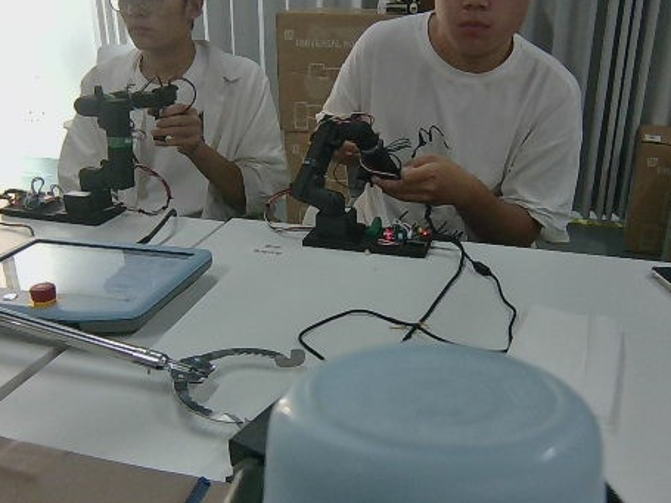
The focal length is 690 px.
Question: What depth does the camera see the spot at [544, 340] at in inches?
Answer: 31.9 inches

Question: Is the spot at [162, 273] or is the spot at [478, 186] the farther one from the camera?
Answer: The spot at [478, 186]

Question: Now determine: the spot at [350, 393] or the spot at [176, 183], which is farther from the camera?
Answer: The spot at [176, 183]

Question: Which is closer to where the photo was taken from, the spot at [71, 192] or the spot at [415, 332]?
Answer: The spot at [415, 332]

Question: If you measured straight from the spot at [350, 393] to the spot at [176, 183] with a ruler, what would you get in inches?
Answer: 56.4 inches

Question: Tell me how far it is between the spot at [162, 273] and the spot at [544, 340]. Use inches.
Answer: 19.6 inches

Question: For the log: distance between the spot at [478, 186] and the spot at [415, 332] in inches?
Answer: 22.6 inches

